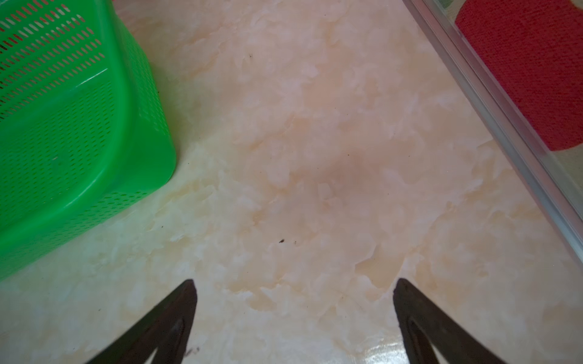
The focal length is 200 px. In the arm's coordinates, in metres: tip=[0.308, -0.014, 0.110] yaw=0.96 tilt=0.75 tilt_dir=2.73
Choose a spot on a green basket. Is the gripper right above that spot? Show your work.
Green basket: pixel (94, 188)
Going straight down, the gripper lands at: (311, 266)
Offset right in the picture ≈ -0.144 m
Offset up in the picture ≈ 0.053 m
Picture right, in the arm's axes = (cos(yaw), sin(yaw)) = (cos(0.96), sin(0.96)) = (0.574, 0.819)
Picture up, in the arm's axes = (-sin(yaw), cos(yaw)) = (-0.819, 0.574)
Move = offset right × picture right + offset up × picture up = -0.144 × (0.574, 0.819) + 0.053 × (-0.819, 0.574) = (-0.126, -0.088) m
Target = tip + move = (0.308, -0.014) + (-0.126, -0.088) = (0.182, -0.102) m
Length of the move = √((-0.126)² + (-0.088)²) = 0.154 m
Lined up (within 0.02 m)? 0.154 ≥ 0.02, so no
